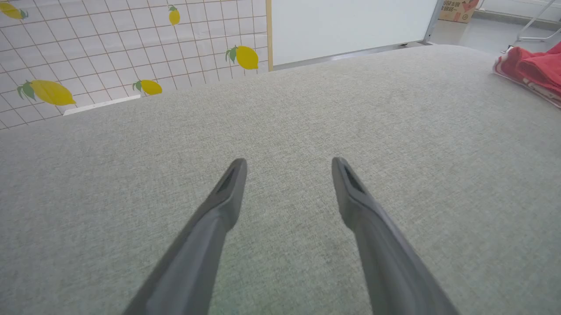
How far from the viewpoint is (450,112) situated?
0.223 meters

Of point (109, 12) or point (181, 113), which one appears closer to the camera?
point (181, 113)

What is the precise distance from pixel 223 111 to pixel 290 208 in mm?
135

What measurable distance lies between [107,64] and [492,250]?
86.3 cm

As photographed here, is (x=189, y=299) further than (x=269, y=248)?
No

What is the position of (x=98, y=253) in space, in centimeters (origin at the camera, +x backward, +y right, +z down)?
(-11.3, -10.0, 5.7)

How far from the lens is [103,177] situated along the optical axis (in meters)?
0.154

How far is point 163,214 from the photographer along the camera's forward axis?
131 millimetres

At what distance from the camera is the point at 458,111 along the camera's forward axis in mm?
226

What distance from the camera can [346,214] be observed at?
0.086 metres

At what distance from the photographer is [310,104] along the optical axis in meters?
0.232

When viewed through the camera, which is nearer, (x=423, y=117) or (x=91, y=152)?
(x=91, y=152)

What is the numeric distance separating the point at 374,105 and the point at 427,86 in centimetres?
10.1

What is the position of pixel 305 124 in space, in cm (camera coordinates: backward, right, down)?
(-20.4, 2.5, -2.5)

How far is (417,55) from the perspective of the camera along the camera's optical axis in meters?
0.389

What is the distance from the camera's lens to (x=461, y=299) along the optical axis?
10.2 centimetres

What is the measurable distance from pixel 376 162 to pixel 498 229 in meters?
0.085

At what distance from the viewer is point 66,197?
141mm

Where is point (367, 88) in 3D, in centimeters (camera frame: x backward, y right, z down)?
(-26.6, 10.9, -7.7)

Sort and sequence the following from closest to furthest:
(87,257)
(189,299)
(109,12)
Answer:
1. (189,299)
2. (87,257)
3. (109,12)

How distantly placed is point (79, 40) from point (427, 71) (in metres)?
0.818

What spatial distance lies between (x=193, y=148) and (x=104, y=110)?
0.154m

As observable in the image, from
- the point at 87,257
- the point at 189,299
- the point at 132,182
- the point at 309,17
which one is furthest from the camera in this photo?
the point at 309,17
